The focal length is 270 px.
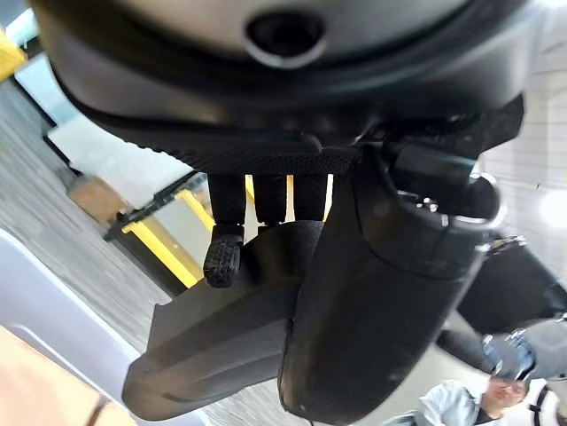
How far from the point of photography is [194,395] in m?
0.195

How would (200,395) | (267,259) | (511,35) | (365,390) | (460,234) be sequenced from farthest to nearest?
(200,395) > (267,259) > (365,390) > (460,234) > (511,35)

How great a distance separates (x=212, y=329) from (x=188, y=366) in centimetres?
4.4

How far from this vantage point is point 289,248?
0.125 meters

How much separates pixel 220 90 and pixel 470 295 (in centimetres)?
21.7

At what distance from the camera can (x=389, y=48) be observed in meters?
0.044

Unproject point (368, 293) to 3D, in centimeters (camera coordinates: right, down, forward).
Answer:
(2.0, 1.8, 7.4)

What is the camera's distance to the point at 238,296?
129 millimetres

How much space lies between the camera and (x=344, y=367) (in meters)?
0.089

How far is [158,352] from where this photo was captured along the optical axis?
0.598 feet

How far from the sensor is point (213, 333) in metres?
0.144

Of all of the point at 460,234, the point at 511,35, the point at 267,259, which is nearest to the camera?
the point at 511,35

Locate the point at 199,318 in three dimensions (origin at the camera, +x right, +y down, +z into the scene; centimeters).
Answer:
(-5.3, 5.1, 15.0)

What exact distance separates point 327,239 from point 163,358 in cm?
16.1

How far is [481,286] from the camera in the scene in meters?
0.195

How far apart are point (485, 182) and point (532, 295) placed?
0.592 feet

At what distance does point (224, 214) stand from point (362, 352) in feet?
0.320

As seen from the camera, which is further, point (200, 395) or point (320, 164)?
point (200, 395)

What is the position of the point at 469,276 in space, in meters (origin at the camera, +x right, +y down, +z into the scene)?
(0.045, 0.013, 0.069)

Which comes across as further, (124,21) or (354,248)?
(354,248)

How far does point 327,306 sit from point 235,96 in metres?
0.062

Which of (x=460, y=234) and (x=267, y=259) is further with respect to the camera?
(x=267, y=259)

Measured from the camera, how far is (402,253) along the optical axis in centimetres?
6.6
